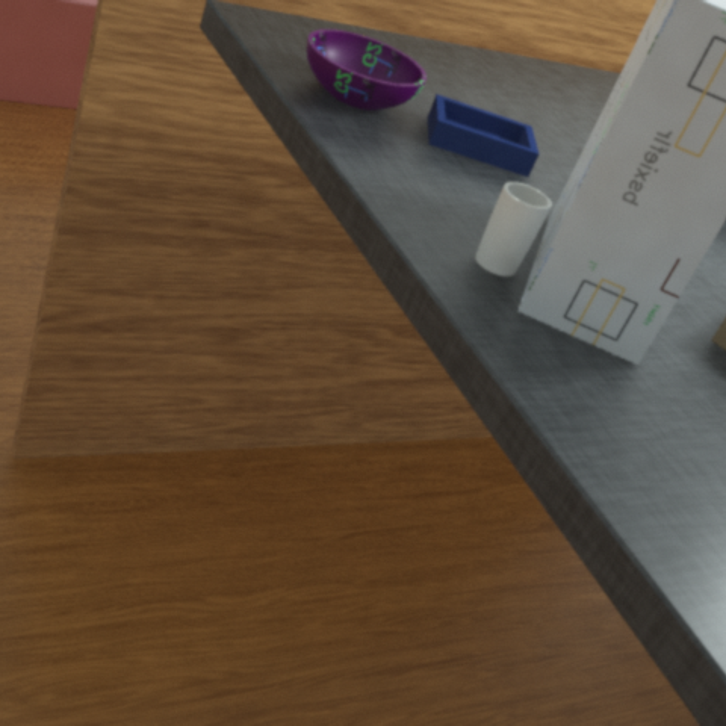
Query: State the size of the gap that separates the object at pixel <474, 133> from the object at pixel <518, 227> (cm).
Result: 15.5 centimetres
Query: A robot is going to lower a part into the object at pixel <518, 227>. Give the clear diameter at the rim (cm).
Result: 2.8 centimetres
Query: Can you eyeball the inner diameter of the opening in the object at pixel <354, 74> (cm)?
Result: 9.5 centimetres
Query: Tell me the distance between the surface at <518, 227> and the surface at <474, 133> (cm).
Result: 18.8 centimetres
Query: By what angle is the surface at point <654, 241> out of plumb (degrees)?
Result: 0°
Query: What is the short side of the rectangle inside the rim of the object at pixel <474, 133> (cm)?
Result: 4.7 centimetres
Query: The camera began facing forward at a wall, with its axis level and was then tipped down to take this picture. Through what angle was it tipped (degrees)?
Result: 33°
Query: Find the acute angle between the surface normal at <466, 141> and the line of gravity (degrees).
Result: 90°
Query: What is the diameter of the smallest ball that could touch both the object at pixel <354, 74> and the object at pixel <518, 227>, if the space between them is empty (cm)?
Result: 17.9 centimetres
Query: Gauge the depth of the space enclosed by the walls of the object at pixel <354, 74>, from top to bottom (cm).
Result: 2.8 centimetres
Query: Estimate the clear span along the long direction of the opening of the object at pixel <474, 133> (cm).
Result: 7.3 centimetres
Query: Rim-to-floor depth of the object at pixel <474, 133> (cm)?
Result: 1.5 centimetres
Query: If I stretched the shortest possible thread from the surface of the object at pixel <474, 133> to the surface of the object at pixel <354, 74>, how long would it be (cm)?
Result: 1.6 centimetres
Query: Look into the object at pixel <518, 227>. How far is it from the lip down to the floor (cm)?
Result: 5.1 centimetres
